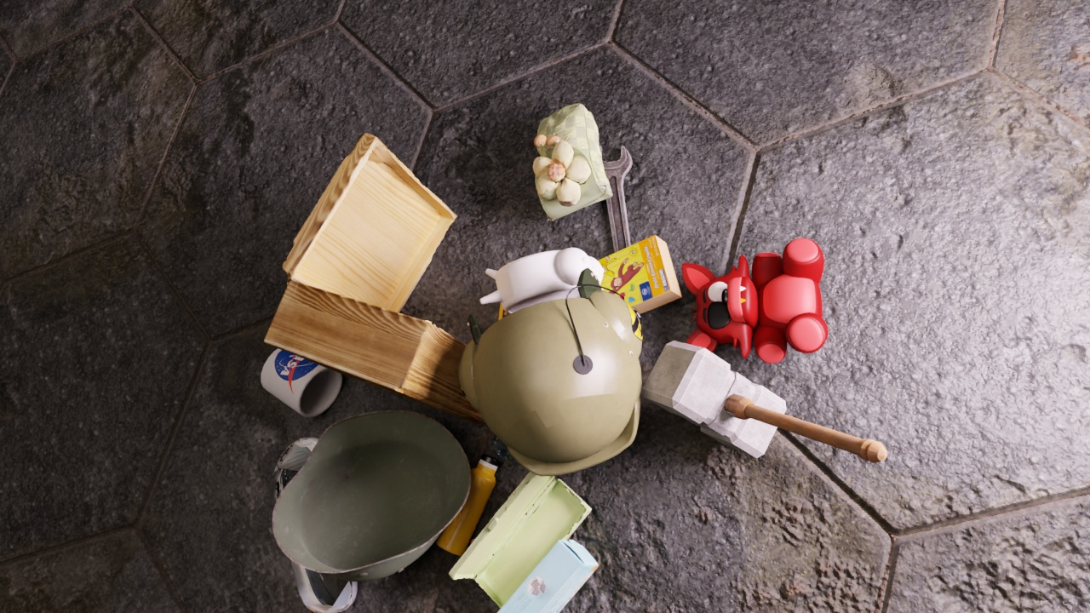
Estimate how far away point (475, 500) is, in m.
1.11
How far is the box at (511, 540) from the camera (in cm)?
106.4
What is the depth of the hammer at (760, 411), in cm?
90.0
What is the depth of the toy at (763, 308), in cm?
106.0
